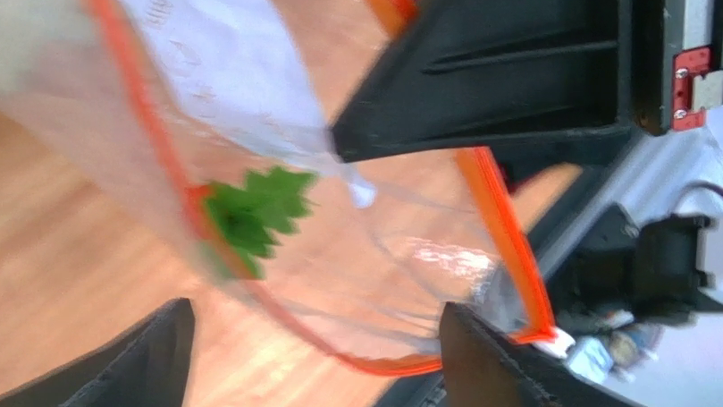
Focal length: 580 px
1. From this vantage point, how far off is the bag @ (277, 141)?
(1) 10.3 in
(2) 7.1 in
2
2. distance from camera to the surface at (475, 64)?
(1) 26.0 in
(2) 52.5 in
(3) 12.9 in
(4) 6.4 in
4
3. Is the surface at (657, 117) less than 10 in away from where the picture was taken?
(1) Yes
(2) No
1
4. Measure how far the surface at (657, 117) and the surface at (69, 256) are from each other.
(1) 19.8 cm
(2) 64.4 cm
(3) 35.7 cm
3
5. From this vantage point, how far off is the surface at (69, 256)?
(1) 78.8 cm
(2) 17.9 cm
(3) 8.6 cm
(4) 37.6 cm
4
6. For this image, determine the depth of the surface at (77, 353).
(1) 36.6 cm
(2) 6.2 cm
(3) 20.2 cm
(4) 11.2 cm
1
